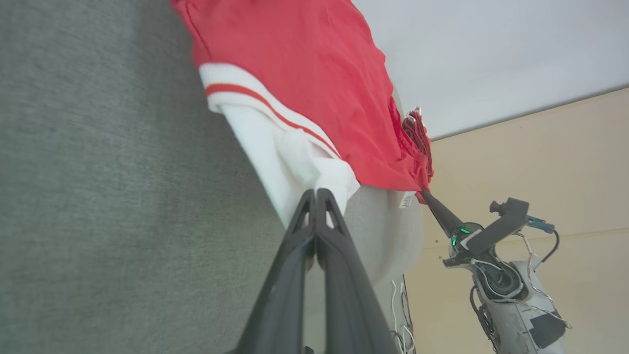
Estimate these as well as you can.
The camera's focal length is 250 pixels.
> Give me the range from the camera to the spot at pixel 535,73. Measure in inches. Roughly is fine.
34 in
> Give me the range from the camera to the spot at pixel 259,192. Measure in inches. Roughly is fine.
8 in
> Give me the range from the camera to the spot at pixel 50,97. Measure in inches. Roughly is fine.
4 in
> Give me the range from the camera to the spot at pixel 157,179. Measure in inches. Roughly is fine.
5 in
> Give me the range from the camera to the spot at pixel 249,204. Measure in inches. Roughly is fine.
7 in
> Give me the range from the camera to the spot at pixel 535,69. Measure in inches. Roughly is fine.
33 in
